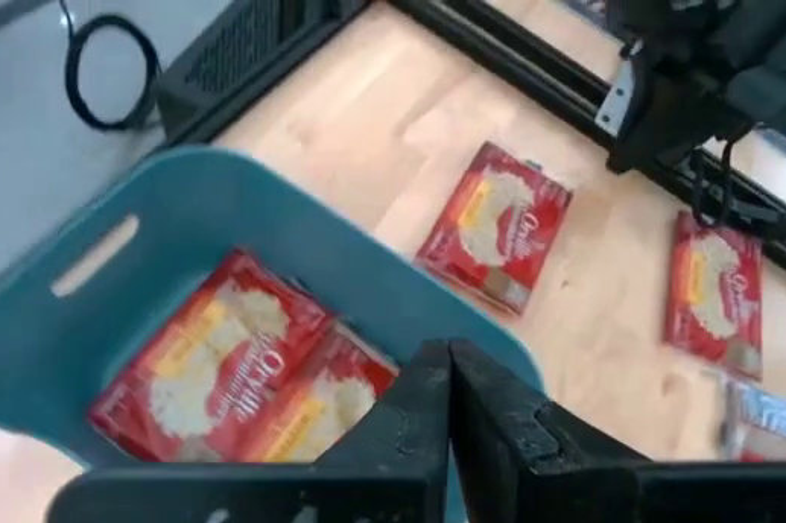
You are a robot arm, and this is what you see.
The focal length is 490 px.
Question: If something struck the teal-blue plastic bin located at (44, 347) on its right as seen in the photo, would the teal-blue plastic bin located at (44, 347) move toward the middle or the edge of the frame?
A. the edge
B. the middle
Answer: A. the edge

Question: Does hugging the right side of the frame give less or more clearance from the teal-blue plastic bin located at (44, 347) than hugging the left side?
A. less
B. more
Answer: B. more

